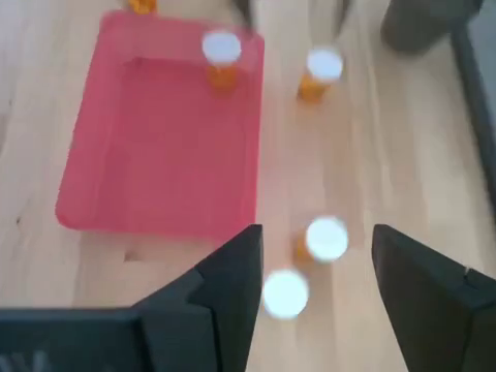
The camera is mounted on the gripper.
To get my fingers lined up with the white cap near (x=221, y=50), which way and how far do I move sideways? I need it in m. Positive means left.
+0.079
In the gripper's frame of reference, is the white cap near (x=221, y=50) up or down from the jaws' axis, and how much? I need it in m. Count down as positive.
-0.066
How far must the end effector move forward until its tips are level with the white cap near (x=221, y=50)? I need it in m.
0.318
